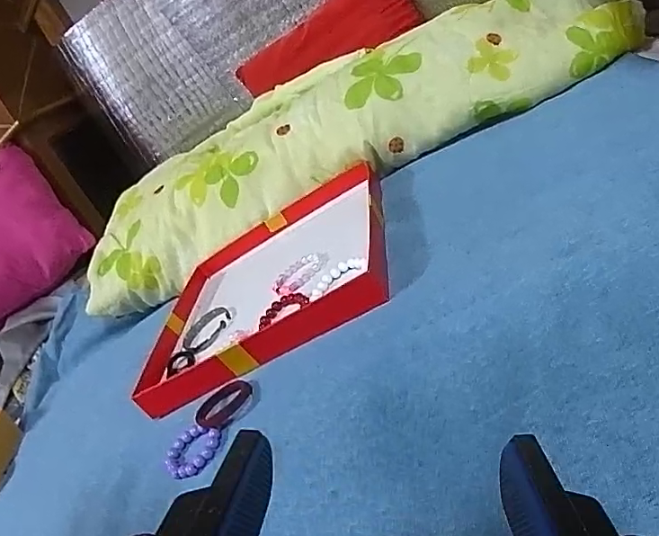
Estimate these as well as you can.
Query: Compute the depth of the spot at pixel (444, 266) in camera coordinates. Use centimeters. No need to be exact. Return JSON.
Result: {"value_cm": 42}
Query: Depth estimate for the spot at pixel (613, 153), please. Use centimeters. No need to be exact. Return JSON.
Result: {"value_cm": 41}
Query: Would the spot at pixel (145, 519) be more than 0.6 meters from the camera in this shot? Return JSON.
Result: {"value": false}
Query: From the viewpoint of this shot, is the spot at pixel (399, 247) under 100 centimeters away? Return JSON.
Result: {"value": true}
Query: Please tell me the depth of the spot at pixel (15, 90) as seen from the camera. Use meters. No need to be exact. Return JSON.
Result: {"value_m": 1.17}
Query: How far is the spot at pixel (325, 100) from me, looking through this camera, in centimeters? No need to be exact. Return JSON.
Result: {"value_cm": 66}
